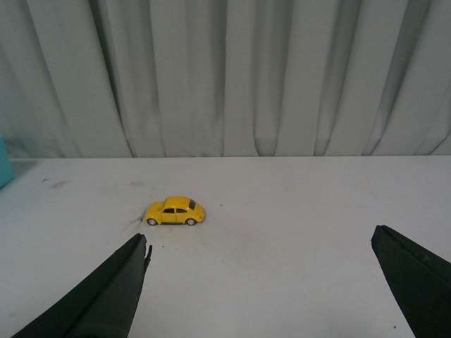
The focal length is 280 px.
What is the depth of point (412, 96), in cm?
56.5
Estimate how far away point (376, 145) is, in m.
0.643
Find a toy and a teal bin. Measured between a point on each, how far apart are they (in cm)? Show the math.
Toy: pixel (179, 209), depth ~ 44.9 cm
Teal bin: pixel (7, 174), depth ~ 59.0 cm
Offset in the image plane ~ 39.4 cm
Depth offset = 59.0 - 44.9 = 14.1 cm
Distance = sqrt(offset in the image plane**2 + depth offset**2) = sqrt(39.4**2 + 14.1**2) = 41.8 cm
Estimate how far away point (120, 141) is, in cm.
62.9
